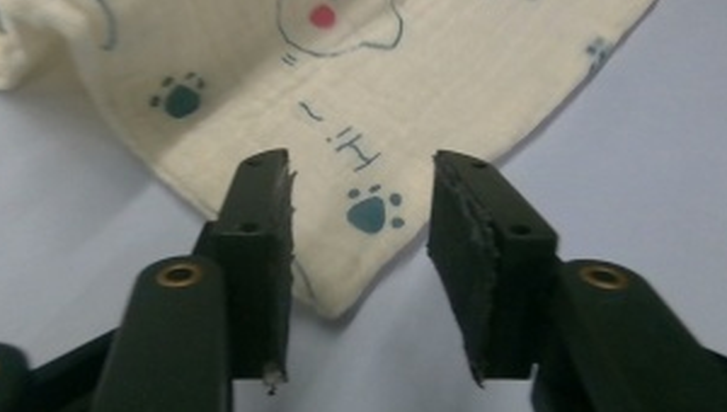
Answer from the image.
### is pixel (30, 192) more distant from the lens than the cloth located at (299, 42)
No.

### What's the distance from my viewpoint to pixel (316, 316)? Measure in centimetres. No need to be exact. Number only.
12

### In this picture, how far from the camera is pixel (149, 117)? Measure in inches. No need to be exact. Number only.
5

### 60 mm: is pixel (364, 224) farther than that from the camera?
Yes.

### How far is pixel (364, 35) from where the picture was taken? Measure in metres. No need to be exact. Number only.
0.17

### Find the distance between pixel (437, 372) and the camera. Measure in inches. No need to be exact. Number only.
5

